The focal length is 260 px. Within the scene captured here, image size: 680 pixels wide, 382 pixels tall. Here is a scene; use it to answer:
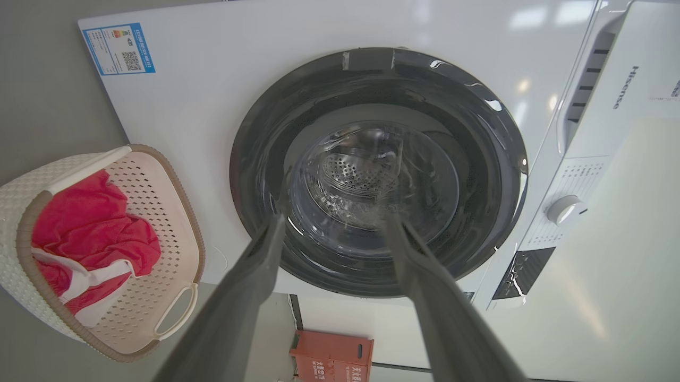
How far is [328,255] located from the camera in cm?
63.3

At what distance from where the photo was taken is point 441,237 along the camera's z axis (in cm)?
53.6

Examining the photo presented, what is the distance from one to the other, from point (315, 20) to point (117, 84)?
378 mm

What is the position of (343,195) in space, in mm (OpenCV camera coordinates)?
(9, -15, 572)

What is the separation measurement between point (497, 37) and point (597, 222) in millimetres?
469

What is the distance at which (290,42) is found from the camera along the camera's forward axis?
384 mm

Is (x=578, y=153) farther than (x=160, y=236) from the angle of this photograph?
No

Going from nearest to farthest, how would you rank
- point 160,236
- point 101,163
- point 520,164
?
1. point 101,163
2. point 520,164
3. point 160,236

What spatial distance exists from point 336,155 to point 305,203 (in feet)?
0.426

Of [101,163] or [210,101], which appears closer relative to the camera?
[101,163]

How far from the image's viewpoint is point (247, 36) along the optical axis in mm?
389

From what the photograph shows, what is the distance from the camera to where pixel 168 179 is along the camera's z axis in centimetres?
46.1

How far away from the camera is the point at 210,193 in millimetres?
565

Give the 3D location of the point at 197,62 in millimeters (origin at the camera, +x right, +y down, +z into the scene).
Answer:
(-231, -229, 421)

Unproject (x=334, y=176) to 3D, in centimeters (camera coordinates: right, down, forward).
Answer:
(-1.0, -5.4, 54.1)

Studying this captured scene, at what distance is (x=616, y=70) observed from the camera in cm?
33.5

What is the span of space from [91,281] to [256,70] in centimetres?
41.1

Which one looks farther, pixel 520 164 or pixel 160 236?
pixel 160 236

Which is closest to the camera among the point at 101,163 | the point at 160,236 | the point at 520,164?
the point at 101,163

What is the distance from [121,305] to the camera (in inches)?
18.40

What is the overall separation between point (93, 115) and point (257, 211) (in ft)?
1.100

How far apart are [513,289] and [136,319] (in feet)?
2.535

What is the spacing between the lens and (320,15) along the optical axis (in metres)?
0.359
